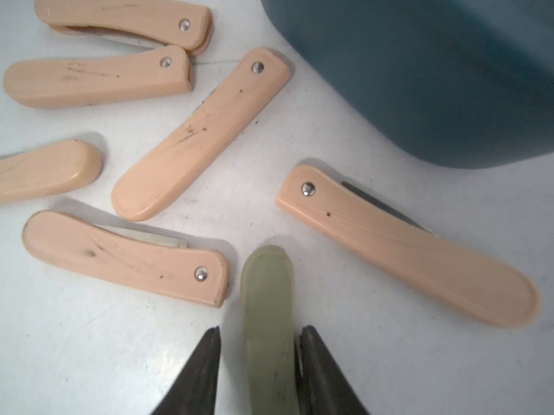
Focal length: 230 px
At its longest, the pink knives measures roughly 9.8 centimetres.
